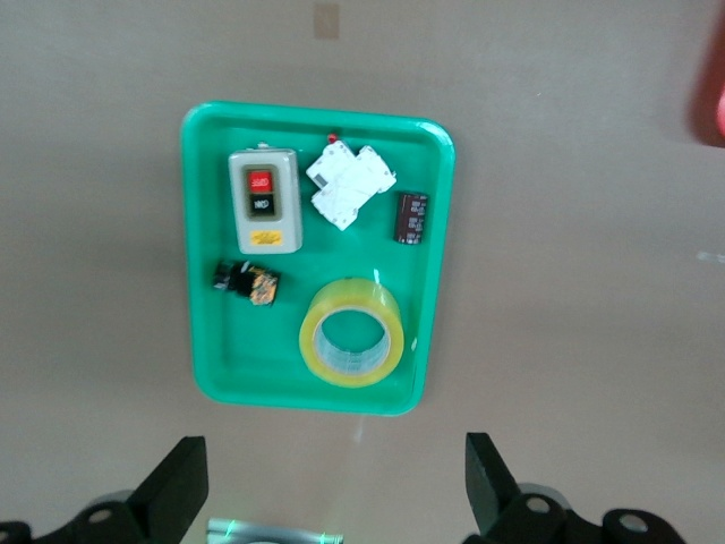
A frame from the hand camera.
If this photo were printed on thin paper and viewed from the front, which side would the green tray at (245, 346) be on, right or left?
left
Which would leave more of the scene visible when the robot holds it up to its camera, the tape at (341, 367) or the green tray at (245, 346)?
the tape
